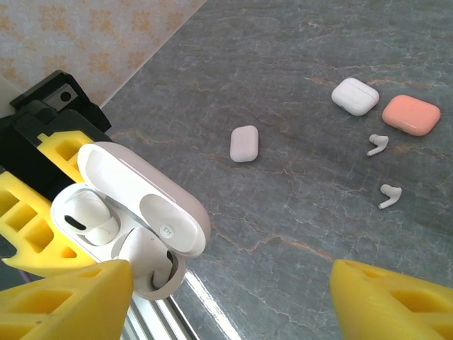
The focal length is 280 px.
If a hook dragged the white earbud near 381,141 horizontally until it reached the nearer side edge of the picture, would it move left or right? right
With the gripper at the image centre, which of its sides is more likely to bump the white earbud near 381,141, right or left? right
